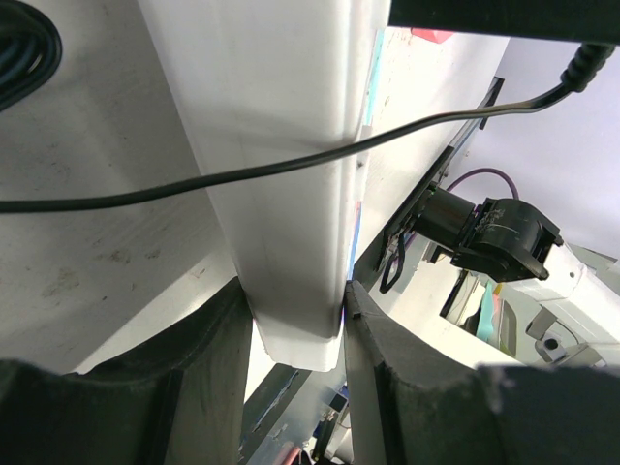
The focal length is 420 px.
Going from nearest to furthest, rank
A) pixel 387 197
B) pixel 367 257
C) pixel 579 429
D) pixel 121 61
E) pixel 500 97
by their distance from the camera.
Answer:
1. pixel 579 429
2. pixel 121 61
3. pixel 387 197
4. pixel 367 257
5. pixel 500 97

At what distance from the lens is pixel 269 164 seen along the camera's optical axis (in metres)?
0.074

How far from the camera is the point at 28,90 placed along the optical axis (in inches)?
2.92

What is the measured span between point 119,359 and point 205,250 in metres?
0.079

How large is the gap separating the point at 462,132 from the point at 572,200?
0.264 metres

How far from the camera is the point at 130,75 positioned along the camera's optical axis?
9.2cm

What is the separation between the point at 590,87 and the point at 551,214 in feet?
0.755

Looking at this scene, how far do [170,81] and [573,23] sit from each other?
0.070 m

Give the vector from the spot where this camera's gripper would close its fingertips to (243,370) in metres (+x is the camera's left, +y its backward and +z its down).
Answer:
(0.015, 0.025, 0.022)

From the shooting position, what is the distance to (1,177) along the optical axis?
79mm

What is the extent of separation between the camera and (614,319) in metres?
0.452

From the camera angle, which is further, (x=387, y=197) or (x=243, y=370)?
(x=387, y=197)

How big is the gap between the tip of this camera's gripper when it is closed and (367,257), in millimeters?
282

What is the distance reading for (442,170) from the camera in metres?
0.547

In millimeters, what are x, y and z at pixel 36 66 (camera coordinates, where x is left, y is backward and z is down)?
(48, -73, -29)

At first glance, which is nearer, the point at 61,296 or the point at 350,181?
the point at 350,181

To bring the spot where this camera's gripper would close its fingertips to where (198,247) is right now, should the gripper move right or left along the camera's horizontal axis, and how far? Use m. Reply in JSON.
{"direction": "left", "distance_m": 0.035}

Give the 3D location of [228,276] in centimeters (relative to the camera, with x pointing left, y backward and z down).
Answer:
(3.5, -18.0, 1.9)

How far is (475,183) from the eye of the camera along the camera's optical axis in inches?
31.44

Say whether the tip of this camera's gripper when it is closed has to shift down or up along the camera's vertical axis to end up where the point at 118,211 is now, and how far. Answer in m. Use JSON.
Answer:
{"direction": "up", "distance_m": 0.024}

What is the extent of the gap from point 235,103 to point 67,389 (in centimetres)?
4.4

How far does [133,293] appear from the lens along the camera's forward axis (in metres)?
0.129

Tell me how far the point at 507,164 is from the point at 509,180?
0.030m

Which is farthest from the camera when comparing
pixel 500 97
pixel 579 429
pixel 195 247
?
pixel 500 97

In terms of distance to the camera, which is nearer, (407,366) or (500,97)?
(407,366)

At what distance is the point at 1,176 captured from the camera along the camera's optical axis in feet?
0.257

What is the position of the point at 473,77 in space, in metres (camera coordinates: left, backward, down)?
(-0.178, -0.455, -0.169)
